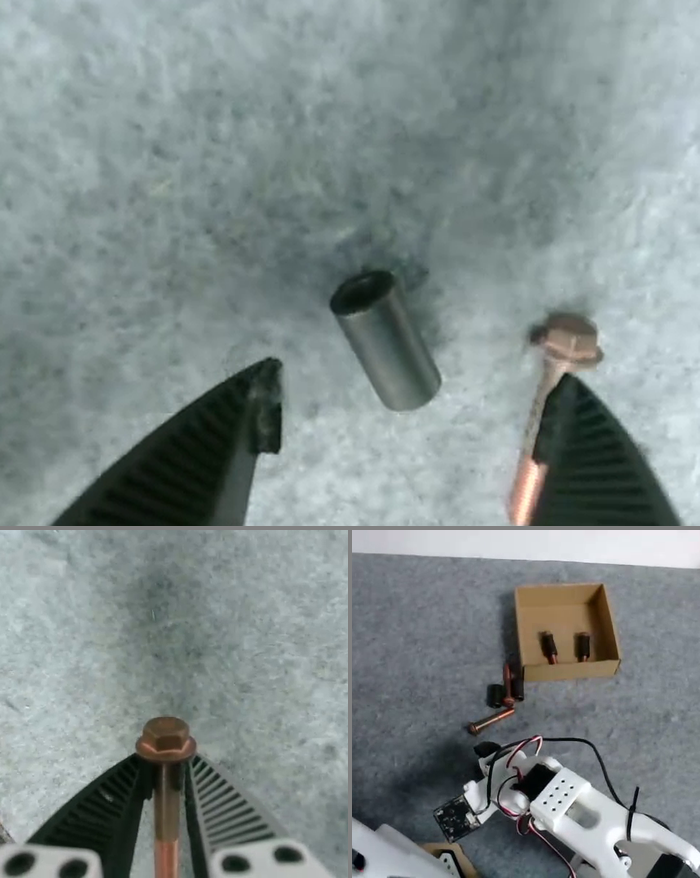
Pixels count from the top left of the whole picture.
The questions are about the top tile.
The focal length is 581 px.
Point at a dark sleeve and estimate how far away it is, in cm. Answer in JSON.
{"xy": [384, 339], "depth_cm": 14.5}
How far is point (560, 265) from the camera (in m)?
0.18
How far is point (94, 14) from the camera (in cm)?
11.4
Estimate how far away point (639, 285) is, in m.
0.19
